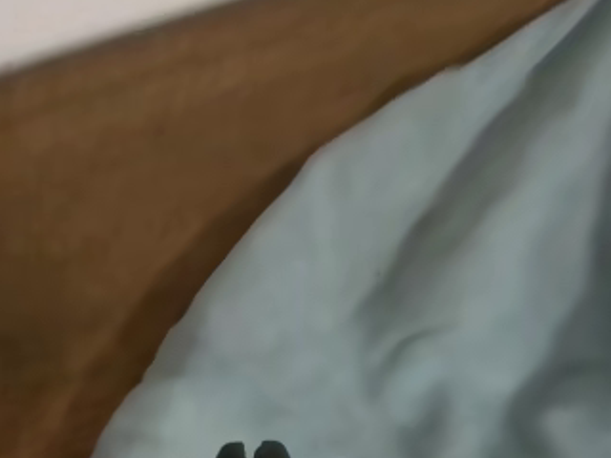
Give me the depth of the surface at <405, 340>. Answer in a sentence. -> Along the camera's viewing axis, the surface at <405, 340> is 14.7 centimeters out.
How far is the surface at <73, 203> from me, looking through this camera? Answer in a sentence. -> From the viewpoint of this photo, the surface at <73, 203> is 15.8 centimeters away.
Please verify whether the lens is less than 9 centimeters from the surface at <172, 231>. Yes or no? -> No.
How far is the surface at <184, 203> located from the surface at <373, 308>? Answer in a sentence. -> The Euclidean distance from the surface at <184, 203> to the surface at <373, 308> measures 5.5 centimeters.
